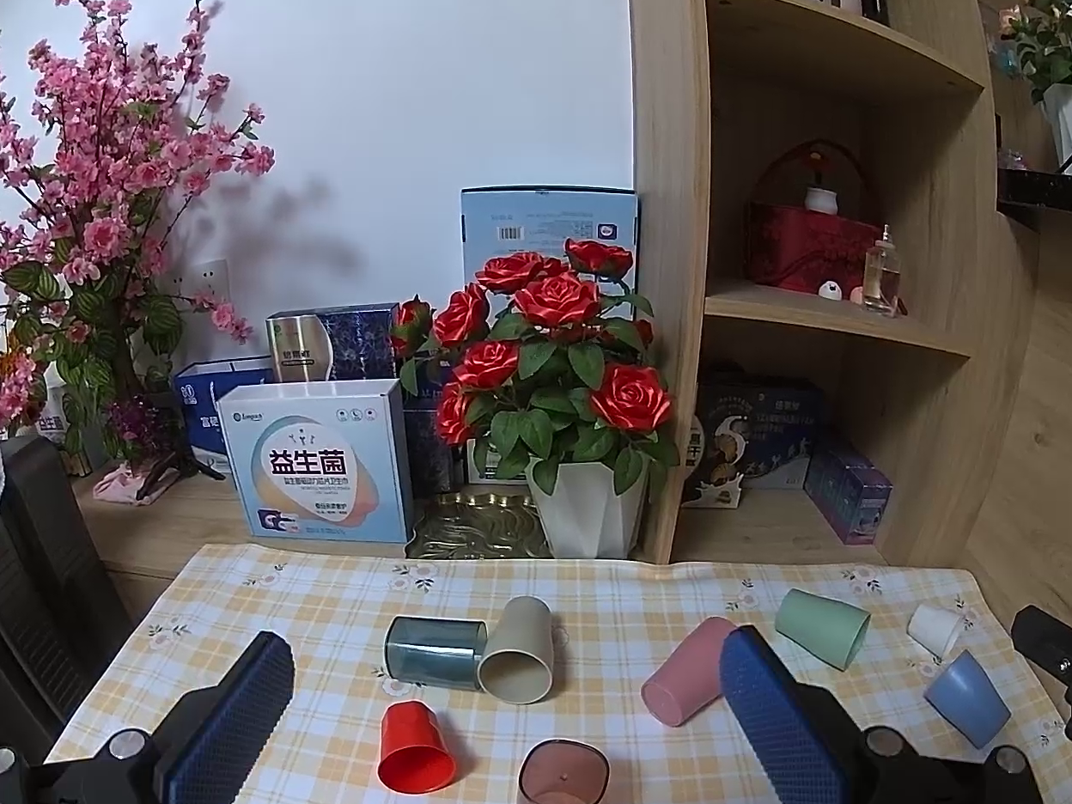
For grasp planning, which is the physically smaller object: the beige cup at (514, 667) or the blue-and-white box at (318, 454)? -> the beige cup
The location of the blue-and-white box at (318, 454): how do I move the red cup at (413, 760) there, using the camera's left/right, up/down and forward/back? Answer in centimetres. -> left by 18.7 cm, up by 28.7 cm, forward by 30.8 cm
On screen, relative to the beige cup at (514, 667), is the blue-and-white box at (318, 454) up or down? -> up
